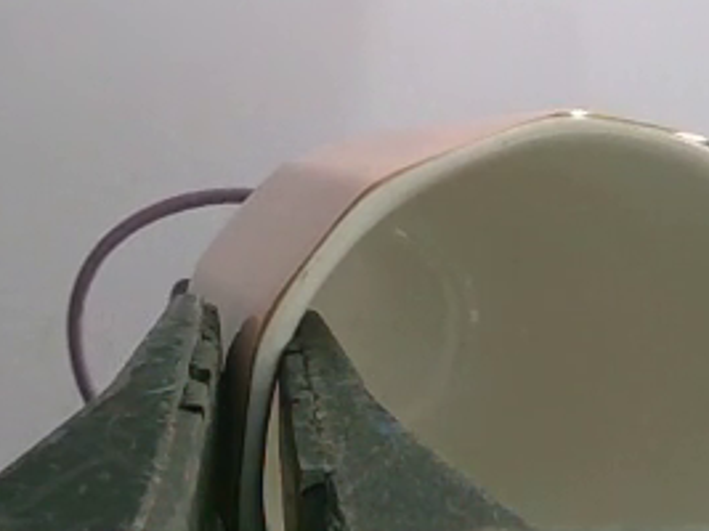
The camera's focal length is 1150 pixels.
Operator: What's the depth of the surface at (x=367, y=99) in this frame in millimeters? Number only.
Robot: 845
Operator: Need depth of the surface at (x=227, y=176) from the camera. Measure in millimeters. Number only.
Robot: 839
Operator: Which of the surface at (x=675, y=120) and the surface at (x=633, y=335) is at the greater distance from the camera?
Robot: surface at (x=675, y=120)
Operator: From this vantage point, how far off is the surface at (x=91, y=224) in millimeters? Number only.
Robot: 834
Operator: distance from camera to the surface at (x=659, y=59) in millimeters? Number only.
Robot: 853
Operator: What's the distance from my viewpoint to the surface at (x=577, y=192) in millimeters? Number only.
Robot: 161
